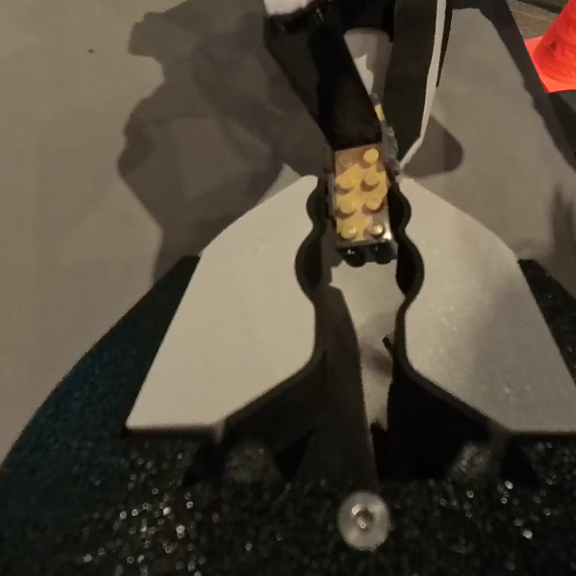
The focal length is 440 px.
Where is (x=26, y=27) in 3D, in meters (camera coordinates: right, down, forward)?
(-0.114, -0.118, 0.200)

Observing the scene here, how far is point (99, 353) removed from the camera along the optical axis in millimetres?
82

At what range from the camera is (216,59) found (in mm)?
215

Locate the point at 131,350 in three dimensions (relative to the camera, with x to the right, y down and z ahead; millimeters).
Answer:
(-25, 9, 82)

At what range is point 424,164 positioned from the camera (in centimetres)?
21.2

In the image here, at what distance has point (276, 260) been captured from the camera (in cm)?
9.6

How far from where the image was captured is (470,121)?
233 millimetres

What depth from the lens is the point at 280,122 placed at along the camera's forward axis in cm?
20.5

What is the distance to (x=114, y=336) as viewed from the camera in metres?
0.085

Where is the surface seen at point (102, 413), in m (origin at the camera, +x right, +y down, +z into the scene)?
(-0.026, 0.017, 0.074)

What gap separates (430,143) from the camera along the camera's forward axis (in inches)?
8.63

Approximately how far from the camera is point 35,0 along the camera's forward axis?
0.207 metres
